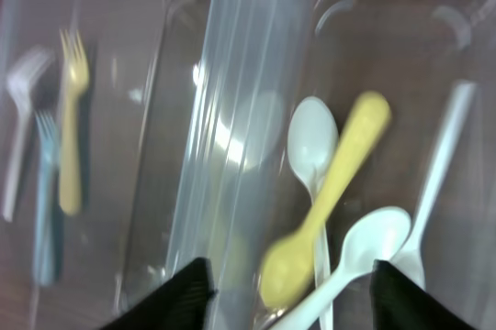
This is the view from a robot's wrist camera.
Input: Tell me if the tool tip is pointed at the yellow spoon at (287,266) with no more than 3 centimeters of miss.
Output: no
Input: Give the up/down error between the gripper's forward axis and the white handle at (300,317), measured in the wrist camera view.
Output: down by 11.0 centimeters
Input: How distant is the blue fork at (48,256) from the gripper fingertips?
Output: 29.0 centimeters
